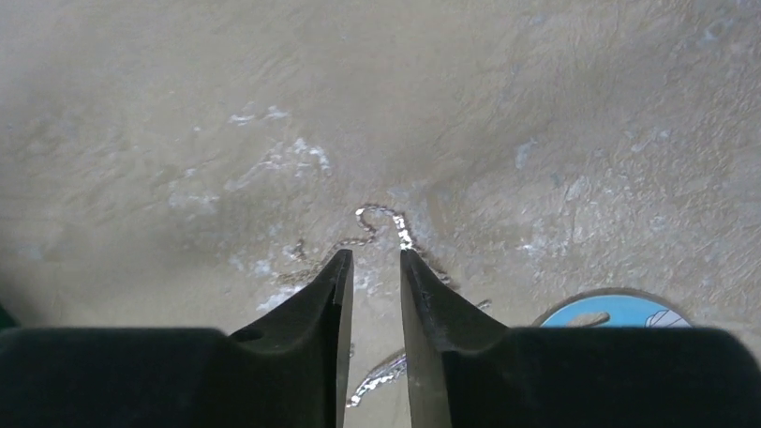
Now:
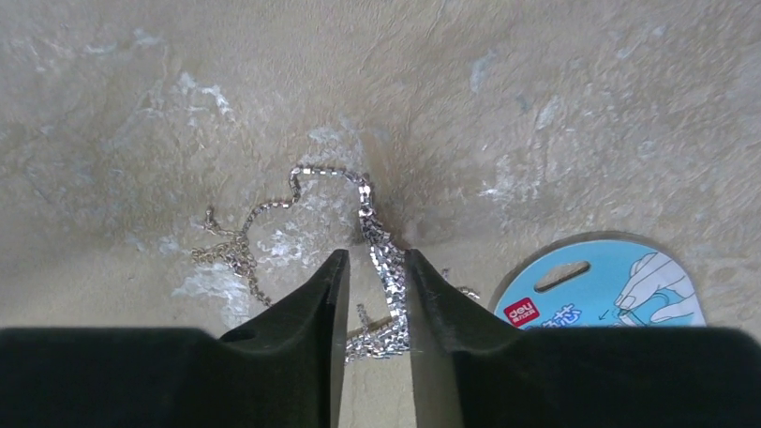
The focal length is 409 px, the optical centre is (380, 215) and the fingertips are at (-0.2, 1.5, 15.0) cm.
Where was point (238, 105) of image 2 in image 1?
[335, 164]
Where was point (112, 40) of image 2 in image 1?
[252, 113]
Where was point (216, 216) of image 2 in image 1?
[304, 247]
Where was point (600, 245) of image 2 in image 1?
[618, 299]
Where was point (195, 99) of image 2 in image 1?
[304, 157]
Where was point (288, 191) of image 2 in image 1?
[364, 232]
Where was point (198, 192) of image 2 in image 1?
[293, 227]
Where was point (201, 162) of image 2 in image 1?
[299, 205]
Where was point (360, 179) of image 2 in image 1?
[422, 228]
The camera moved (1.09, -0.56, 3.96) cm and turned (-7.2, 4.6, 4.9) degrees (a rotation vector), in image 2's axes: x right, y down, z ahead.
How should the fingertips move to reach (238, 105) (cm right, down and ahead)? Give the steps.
In image 1: (335, 164)
Lens distortion: small
Without the rotation = (335, 164) rotated by (7.2, -4.6, -4.9) degrees = (293, 115)
Shift in x = 293 - 238 = 55 px
Pixels from centre = 293 - 380 = -87 px
Depth = (focal length · move right - pixels from centre · move ahead) / shift = (409 · 1.09 - (-87) · 3.96) / 55 = (445.81 - (-344.52)) / 55 = 790.33 / 55 = 14.4 cm
Right of the camera = (x - centre x) · depth / focal length = (238 - 380) · 14.4 / 409 = -5.0 cm
Down from the camera = (y - centre y) · depth / focal length = (105 - 215) · 14.4 / 409 = -3.9 cm
Offset = (right, down, depth) - fingertips = (-5.0, -3.9, 14.4) - (-0.2, 1.5, 15.0) = (-4.8, -5.4, -0.6) cm
Between the fingers? no
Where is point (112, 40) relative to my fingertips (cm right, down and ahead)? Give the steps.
In image 1: (252, 113)
Lens distortion: small
Without the rotation = (252, 113) rotated by (7.2, -4.6, -4.9) degrees = (198, 66)
Shift in x = 198 - 112 = 86 px
Pixels from centre = 198 - 380 = -182 px
Depth = (focal length · move right - pixels from centre · move ahead) / shift = (409 · 1.09 - (-182) · 3.96) / 86 = (445.81 - (-720.72)) / 86 = 1166.53 / 86 = 13.6 cm
Right of the camera ≈ -9.1 cm
Down from the camera ≈ -5.9 cm
Offset = (right, down, depth) - fingertips = (-9.1, -5.9, 13.6) - (-0.2, 1.5, 15.0) = (-8.9, -7.4, -1.4) cm
Between the fingers? no
